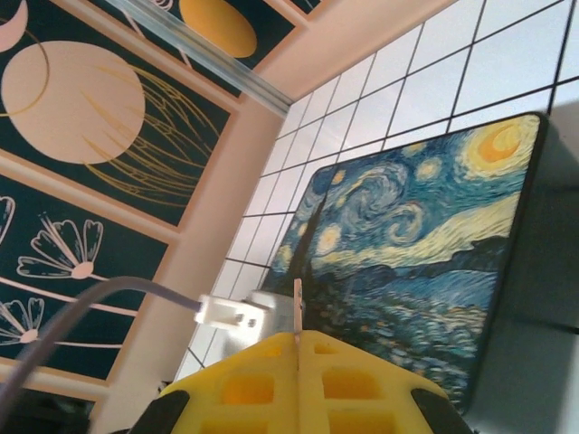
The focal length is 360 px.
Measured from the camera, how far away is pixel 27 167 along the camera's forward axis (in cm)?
67.9

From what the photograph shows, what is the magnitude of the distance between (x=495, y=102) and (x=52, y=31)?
0.81m

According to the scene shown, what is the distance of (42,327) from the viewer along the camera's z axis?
26.94 inches

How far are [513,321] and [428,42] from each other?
0.43m

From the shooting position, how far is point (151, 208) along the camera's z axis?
782 mm

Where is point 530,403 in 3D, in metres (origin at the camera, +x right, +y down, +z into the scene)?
(0.126, 0.095, 0.184)

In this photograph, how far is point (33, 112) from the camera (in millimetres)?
686

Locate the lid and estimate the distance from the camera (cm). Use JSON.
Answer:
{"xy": [425, 253], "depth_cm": 22.3}

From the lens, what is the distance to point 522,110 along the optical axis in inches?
12.27

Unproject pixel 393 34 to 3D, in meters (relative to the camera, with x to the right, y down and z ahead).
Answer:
(0.173, -0.310, 0.591)

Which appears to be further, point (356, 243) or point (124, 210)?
point (124, 210)

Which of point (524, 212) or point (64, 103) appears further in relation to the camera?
point (64, 103)

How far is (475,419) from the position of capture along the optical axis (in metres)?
0.16

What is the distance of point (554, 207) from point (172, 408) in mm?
220

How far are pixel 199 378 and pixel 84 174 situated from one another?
77.9 centimetres

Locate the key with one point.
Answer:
(297, 306)

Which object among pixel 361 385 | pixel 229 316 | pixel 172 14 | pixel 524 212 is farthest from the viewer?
pixel 172 14

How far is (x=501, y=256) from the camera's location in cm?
18.1

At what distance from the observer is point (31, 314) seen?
2.219 feet
